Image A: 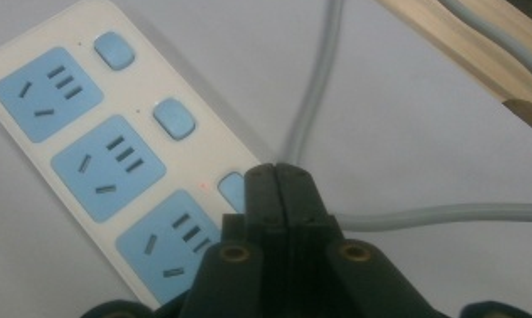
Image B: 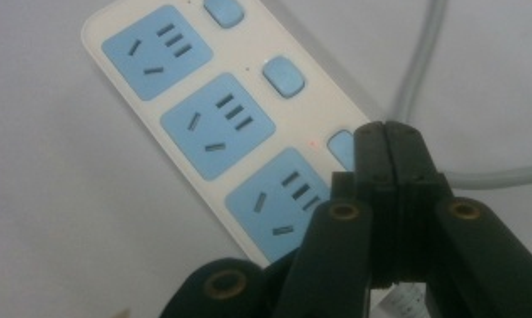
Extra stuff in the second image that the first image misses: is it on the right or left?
Left
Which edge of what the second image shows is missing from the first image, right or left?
Left
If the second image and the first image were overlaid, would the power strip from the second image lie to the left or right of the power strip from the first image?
Right
